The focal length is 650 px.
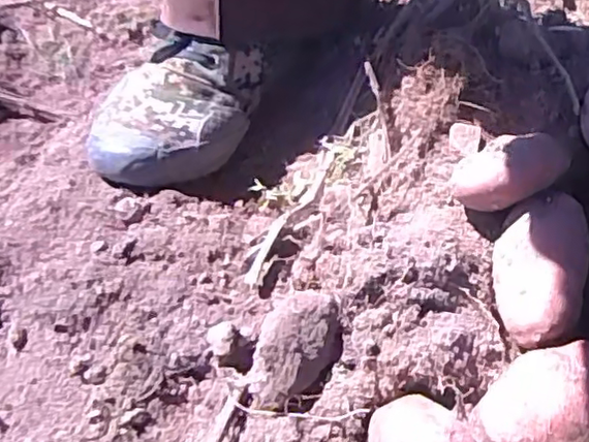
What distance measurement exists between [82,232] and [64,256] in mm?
18

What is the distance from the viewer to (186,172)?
473mm

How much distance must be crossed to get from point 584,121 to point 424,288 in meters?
0.16

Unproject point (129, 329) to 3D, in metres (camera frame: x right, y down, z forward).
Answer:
(-0.092, 0.066, 0.415)

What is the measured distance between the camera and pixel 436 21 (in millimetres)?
488

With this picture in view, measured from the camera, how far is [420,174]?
1.464 feet

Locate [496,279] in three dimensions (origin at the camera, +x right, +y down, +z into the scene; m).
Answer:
(0.124, 0.036, 0.383)

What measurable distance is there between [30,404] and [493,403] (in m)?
0.27

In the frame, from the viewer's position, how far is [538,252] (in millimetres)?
366

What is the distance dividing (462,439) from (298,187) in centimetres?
23.9

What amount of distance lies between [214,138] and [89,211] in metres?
0.09

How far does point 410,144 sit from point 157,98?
0.585 feet

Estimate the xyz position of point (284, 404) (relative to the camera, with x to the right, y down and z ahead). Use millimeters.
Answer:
(-3, 104, 372)

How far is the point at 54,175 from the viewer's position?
48.2 cm

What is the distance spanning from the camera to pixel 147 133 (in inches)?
18.39

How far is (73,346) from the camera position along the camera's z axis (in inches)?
16.65

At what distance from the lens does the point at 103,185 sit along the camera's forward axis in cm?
46.6

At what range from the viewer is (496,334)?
37.3 cm
